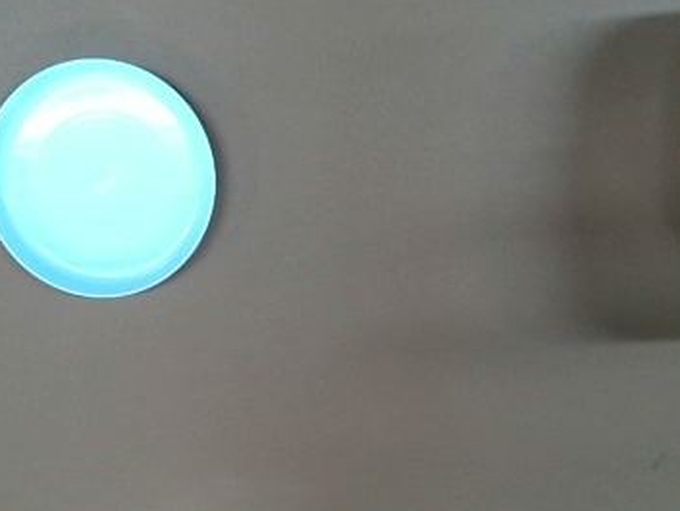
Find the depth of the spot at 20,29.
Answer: 57 cm
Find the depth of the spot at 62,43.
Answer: 57 cm
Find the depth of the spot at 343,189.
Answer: 60 cm
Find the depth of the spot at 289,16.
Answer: 58 cm
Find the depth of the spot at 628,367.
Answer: 64 cm
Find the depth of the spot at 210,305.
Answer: 61 cm
